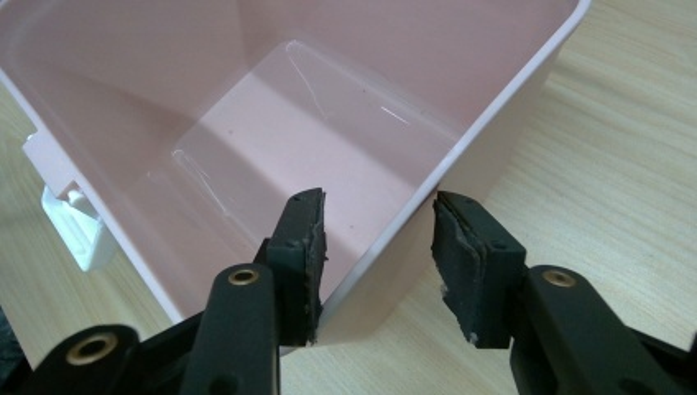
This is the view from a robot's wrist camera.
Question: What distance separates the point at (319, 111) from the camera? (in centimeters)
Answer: About 26.1 cm.

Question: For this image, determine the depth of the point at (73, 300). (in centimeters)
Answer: About 24.7 cm from the camera.

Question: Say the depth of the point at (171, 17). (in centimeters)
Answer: Approximately 22.3 cm.

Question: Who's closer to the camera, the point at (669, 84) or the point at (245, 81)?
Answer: It looks like the point at (669, 84) is nearer.

